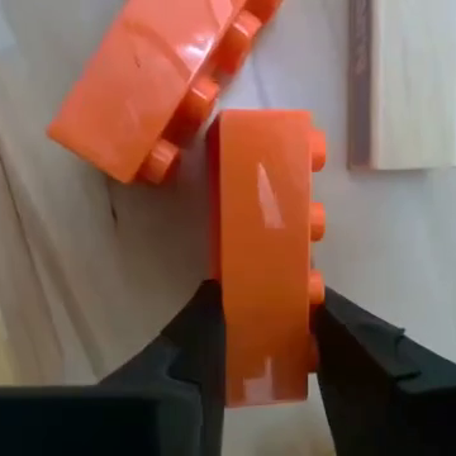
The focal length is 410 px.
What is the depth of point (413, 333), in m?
0.131
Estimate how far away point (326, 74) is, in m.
0.120
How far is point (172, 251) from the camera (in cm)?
12.2
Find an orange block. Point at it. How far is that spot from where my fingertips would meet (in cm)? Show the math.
Where the fingertips would meet: at (270, 299), depth ~ 10.9 cm
Orange block: at (177, 42), depth ~ 8.5 cm
Ahead = object depth - fingertip depth = 8.5 - 10.9 = -2.4 cm
Right of the fingertips ~ -2.1 cm
Down from the fingertips ~ -5.7 cm
Straight-line distance = sqrt(ahead**2 + right**2 + down**2) = sqrt((-2.4)**2 + (-2.1)**2 + (-5.7)**2) = 6.5 cm
